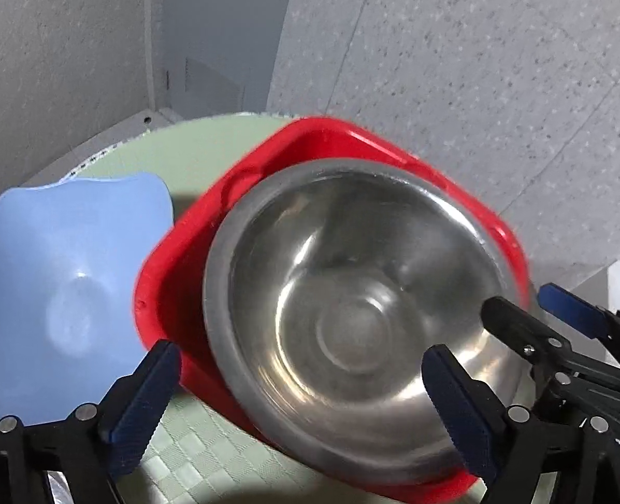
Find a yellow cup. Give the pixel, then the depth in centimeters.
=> Yellow cup not found.
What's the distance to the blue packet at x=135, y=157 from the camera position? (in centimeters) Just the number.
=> Can't see any blue packet.
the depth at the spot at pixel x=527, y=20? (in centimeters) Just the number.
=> 43.3
